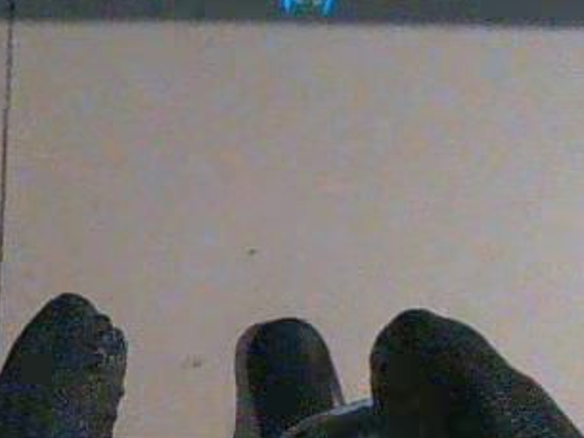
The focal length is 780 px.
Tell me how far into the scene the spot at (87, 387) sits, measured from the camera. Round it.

around 0.08 m

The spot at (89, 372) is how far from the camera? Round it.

around 0.08 m

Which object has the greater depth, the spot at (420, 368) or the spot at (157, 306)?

the spot at (157, 306)

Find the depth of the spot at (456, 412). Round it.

around 0.08 m

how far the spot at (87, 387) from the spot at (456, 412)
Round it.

around 0.04 m

